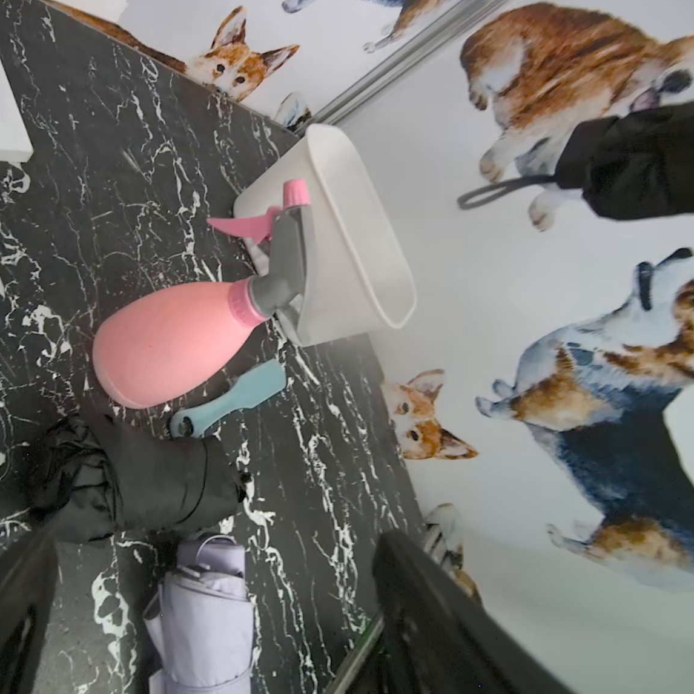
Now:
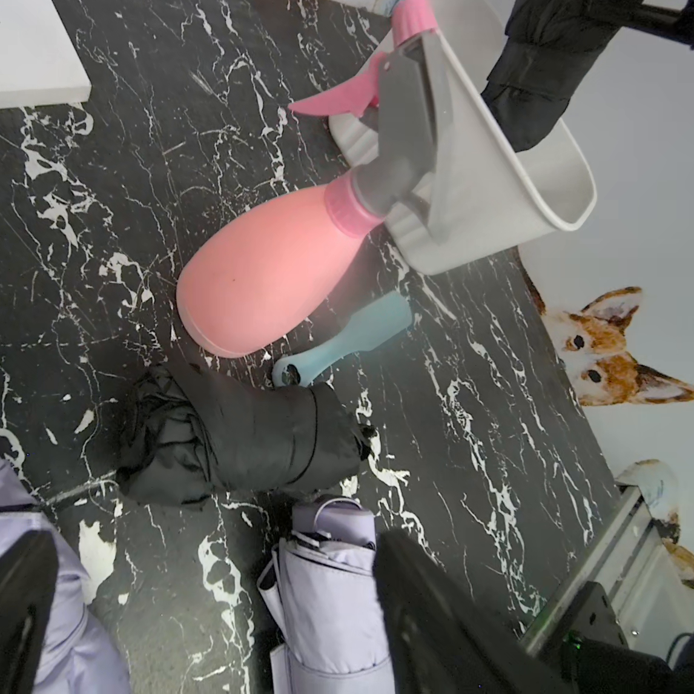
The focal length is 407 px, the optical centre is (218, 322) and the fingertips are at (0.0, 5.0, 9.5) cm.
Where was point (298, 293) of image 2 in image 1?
[201, 364]
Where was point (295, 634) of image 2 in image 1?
[173, 656]
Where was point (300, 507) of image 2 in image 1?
[185, 544]
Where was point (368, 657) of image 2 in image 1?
[232, 670]
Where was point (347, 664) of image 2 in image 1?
[215, 677]
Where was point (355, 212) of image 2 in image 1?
[248, 310]
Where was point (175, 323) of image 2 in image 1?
[89, 373]
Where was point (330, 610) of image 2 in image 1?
[204, 631]
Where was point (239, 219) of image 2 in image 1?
[157, 293]
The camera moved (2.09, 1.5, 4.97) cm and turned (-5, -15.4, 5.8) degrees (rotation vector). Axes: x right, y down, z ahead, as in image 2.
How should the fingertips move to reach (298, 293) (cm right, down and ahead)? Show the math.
Match in image 1: (201, 364)
Lens distortion: small, but non-square pixels can throw off triangulation
Depth by eye ≈ 22.9 cm
Right of the camera = (x − centre x) × depth / focal length = (298 − 218) × 22.9 / 407 = 4.5 cm
Down from the camera = (y − centre y) × depth / focal length = (293 − 322) × 22.9 / 407 = -1.6 cm
Offset = (right, down, depth) − fingertips = (4.5, -1.6, 22.9) − (0.0, 5.0, 9.5) = (4.5, -6.6, 13.4) cm
Between the fingers? no
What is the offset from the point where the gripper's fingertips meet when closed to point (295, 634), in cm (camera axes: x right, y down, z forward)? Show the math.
Match in image 1: (173, 656)
Lens distortion: small, but non-square pixels can throw off triangulation
Depth by eye ≈ 23.6 cm
Right of the camera ≈ 4.5 cm
Down from the camera ≈ 17.0 cm
Offset = (right, down, depth) − fingertips = (4.5, 17.0, 23.6) − (0.0, 5.0, 9.5) = (4.5, 12.0, 14.1) cm
Between the fingers? no
